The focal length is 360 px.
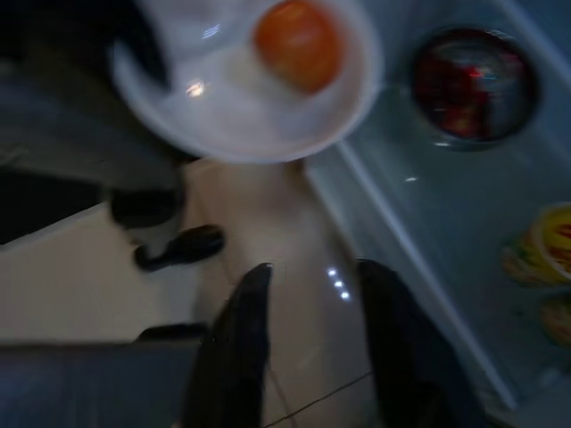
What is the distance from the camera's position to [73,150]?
0.340 m

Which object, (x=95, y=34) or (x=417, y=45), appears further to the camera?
(x=417, y=45)

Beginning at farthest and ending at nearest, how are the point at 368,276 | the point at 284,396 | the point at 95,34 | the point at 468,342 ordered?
1. the point at 284,396
2. the point at 468,342
3. the point at 95,34
4. the point at 368,276

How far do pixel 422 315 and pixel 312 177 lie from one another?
66.3 centimetres

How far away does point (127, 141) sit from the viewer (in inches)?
14.80

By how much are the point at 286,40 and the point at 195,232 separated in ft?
1.895

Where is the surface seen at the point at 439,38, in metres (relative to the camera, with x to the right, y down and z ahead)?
(0.209, -0.230, 0.487)

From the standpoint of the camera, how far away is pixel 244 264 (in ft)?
2.554

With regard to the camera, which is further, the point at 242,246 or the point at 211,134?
the point at 242,246

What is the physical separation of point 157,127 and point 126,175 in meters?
0.221

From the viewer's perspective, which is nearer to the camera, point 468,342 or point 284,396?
point 468,342

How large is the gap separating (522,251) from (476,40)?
0.920 feet

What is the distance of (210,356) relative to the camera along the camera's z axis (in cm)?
7.5

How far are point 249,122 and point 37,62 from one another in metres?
0.167

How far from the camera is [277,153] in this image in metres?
0.246

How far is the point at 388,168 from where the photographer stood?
1.856 ft

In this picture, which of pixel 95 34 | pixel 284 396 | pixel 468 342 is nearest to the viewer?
pixel 95 34

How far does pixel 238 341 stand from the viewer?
0.250 feet

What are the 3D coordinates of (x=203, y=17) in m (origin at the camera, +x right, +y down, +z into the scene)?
(-0.062, -0.145, 0.272)

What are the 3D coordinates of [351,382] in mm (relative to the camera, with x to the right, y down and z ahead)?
(130, 343, 710)

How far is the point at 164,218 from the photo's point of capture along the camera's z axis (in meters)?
0.498

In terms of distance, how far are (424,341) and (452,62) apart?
1.667ft

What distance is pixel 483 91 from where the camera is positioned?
47.9 centimetres
